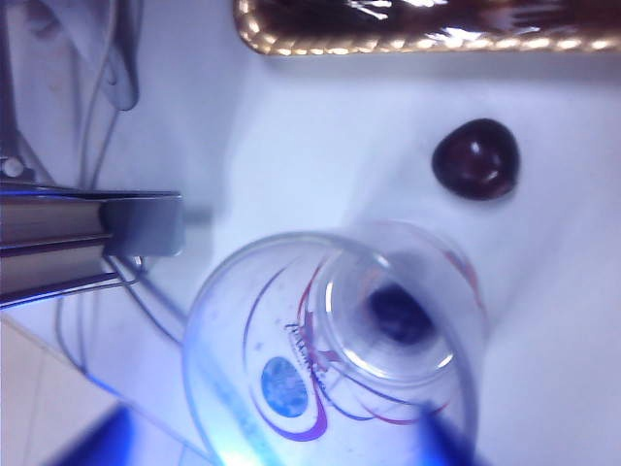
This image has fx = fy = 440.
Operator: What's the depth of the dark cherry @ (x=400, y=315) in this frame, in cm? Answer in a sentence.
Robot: From where the picture was taken, the dark cherry @ (x=400, y=315) is about 18.7 cm away.
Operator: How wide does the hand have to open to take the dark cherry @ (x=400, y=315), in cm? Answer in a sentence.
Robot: The true width of the dark cherry @ (x=400, y=315) is 2.7 cm.
